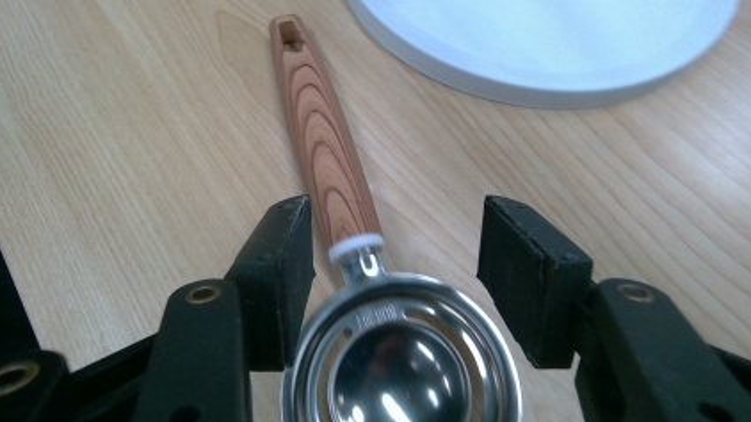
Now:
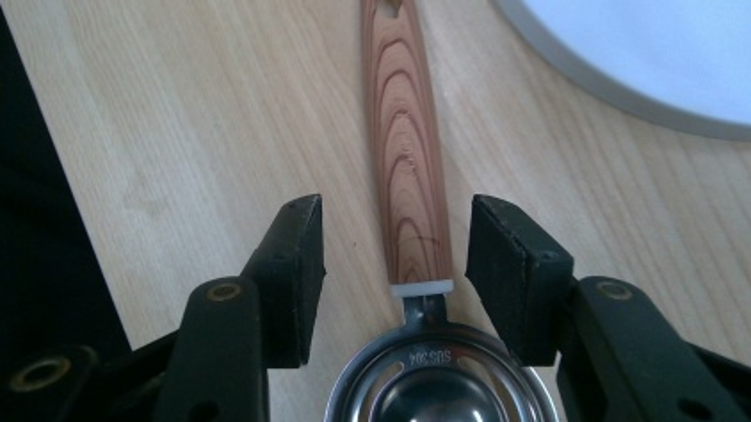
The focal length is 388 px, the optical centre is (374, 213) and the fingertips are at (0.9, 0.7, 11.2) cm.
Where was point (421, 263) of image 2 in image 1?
[350, 221]
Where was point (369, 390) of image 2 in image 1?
[323, 363]
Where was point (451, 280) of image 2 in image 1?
[379, 234]
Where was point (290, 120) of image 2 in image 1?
[222, 144]
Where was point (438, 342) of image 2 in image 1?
[382, 299]
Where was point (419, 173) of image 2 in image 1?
[336, 154]
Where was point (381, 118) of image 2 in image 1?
[299, 121]
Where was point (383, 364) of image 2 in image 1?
[331, 333]
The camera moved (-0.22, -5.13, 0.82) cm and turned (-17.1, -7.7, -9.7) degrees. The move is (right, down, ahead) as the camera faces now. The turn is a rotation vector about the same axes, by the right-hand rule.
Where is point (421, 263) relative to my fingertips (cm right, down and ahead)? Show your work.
Match in image 1: (350, 221)
Lens distortion: small
Corrected for the turn = (350, 221) rotated by (17.1, 7.7, 9.7) degrees = (412, 103)
Disparity in y = 103 − 263 = -160 px
Pixels from centre = 103 − 213 = -110 px
Depth = (focal length × move down − pixels from centre × move ahead) ÷ disparity = (388 × (-5.13) − (-110) × 0.82) ÷ (-160) = (-1990.44 − (-90.2)) ÷ (-160) = -1900.24 ÷ (-160) = 11.9 cm
Right of the camera = (x − centre x) × depth ÷ focal length = (421 − 374) × 11.9 ÷ 388 = 1.4 cm
Down from the camera = (y − centre y) × depth ÷ focal length = (263 − 213) × 11.9 ÷ 388 = 1.5 cm
From the fingertips = (right, down, depth) − fingertips = (1.4, 1.5, 11.9) − (0.9, 0.7, 11.2) = (0.5, 0.8, 0.7) cm
Would the fingertips close on that exact spot? maybe
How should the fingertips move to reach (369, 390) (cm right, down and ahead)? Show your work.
Match in image 1: (323, 363)
Lens distortion: small
Corrected for the turn = (323, 363) rotated by (17.1, 7.7, 9.7) degrees = (364, 234)
Disparity in y = 234 − 390 = -156 px
Pixels from centre = 234 − 213 = 21 px
Depth = (focal length × move down − pixels from centre × move ahead) ÷ disparity = (388 × (-5.13) − 21 × 0.82) ÷ (-156) = (-1990.44 − 17.22) ÷ (-156) = -2007.66 ÷ (-156) = 12.9 cm
Right of the camera = (x − centre x) × depth ÷ focal length = (369 − 374) × 12.9 ÷ 388 = -0.2 cm
Down from the camera = (y − centre y) × depth ÷ focal length = (390 − 213) × 12.9 ÷ 388 = 5.9 cm
From the fingertips = (right, down, depth) − fingertips = (-0.2, 5.9, 12.9) − (0.9, 0.7, 11.2) = (-1.1, 5.2, 1.7) cm
Would the fingertips close on that exact spot? no
